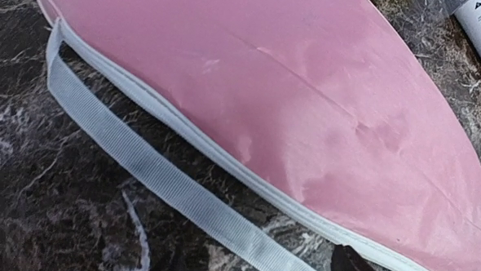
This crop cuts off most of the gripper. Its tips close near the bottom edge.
Q: What is the current distance between the fingertips and the pink cover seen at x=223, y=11?
A. 141 mm B. 274 mm C. 1034 mm D. 532 mm
A: A. 141 mm
